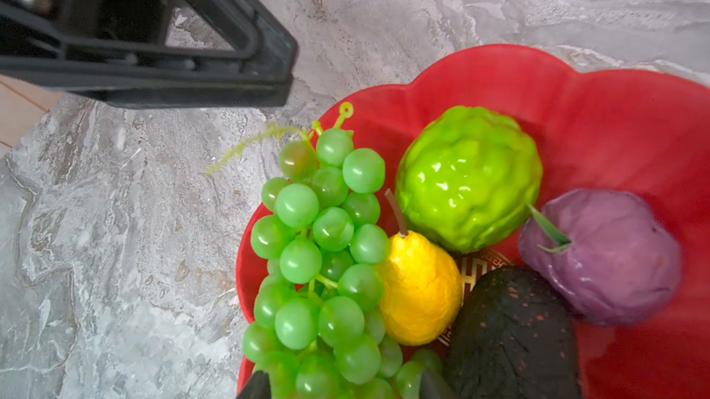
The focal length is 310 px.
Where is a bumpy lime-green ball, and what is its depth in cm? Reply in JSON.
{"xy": [468, 177], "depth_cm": 13.2}
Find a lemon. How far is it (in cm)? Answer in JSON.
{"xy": [420, 289], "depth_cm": 13.8}
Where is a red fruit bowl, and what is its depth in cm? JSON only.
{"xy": [683, 133], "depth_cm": 13.9}
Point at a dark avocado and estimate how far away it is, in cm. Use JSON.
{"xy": [517, 370], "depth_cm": 11.7}
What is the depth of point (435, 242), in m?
0.150
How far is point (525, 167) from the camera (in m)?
0.136
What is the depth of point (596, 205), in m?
0.128
